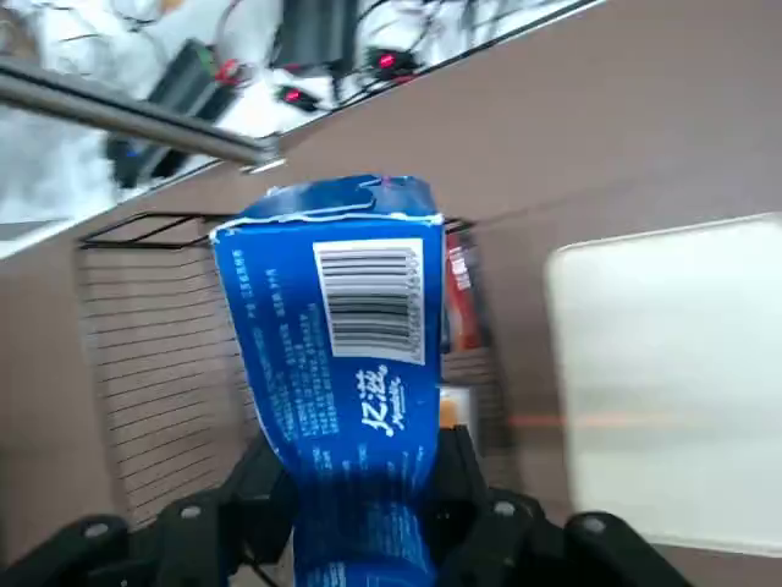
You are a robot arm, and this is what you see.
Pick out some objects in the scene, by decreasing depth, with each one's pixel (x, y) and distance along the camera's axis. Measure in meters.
- black wire basket: [175, 400], 0.988 m
- black power adapter: [191, 84], 0.863 m
- black device with red light: [292, 95], 0.793 m
- black power adapter: [315, 37], 0.736 m
- black device with red light: [385, 64], 0.712 m
- white plastic tray: [668, 344], 0.563 m
- metal rod: [27, 87], 0.497 m

